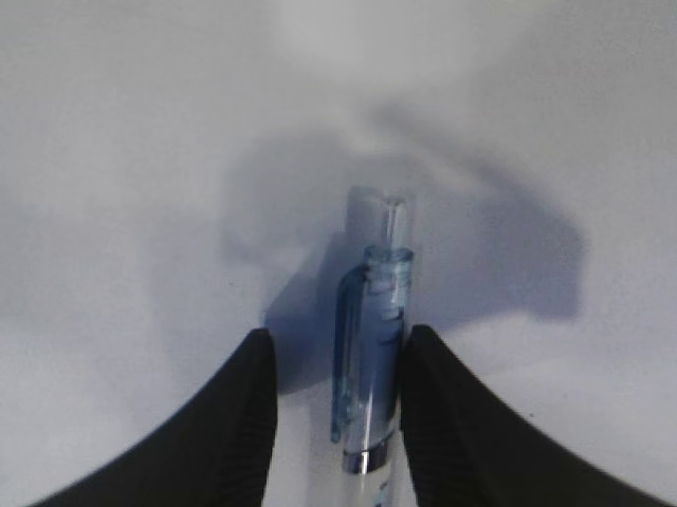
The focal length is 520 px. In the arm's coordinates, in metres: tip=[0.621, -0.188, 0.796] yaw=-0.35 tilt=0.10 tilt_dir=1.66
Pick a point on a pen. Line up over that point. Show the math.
Pen: at (372, 300)
Where the gripper would land: (335, 342)
Gap right in the image ≈ 0.008 m
Gap up in the image ≈ 0.014 m
Image right, in the arm's axes = (cos(yaw), sin(yaw)) = (cos(-0.35), sin(-0.35)) = (0.939, -0.343)
Image up, in the arm's axes = (-sin(yaw), cos(yaw)) = (0.343, 0.939)
Move = gap right × image right + gap up × image up = 0.008 × (0.939, -0.343) + 0.014 × (0.343, 0.939) = (0.012, 0.010) m
Goal = tip + move = (0.621, -0.188) + (0.012, 0.010) = (0.633, -0.178) m
Distance to move = √(0.012² + 0.010²) = 0.016 m
Lined up to begin with (within 0.02 m)? 0.016 < 0.02, so yes
